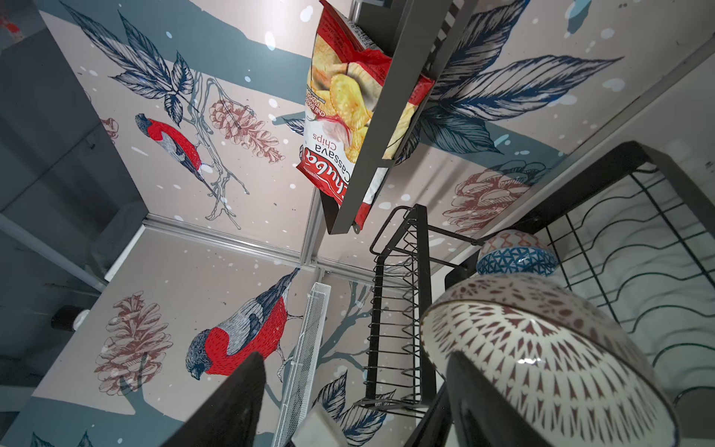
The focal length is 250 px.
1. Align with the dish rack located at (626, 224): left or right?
For the dish rack located at (626, 224), it's right.
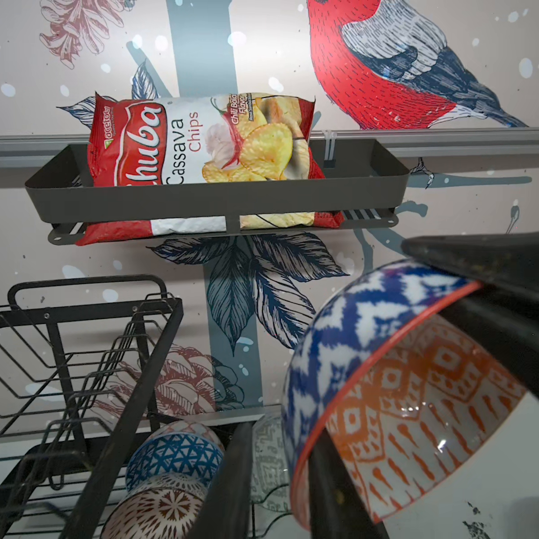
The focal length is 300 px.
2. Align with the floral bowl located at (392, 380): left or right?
For the floral bowl located at (392, 380), it's right.
